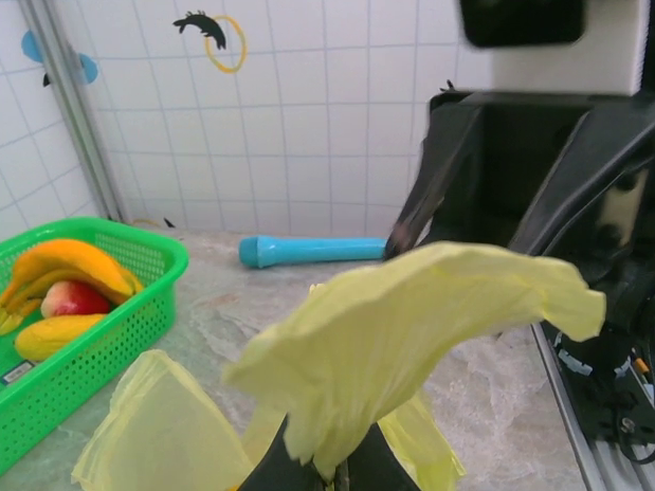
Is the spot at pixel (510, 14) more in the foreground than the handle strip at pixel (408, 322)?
No.

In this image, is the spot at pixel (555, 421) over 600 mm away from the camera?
No.

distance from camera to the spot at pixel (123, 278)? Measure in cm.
Approximately 47.3 cm.

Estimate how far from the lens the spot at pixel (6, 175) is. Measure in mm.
The depth is 613 mm.

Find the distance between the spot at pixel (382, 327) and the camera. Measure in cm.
Roughly 7.6 cm.

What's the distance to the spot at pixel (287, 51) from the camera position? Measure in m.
The depth is 0.633 m.

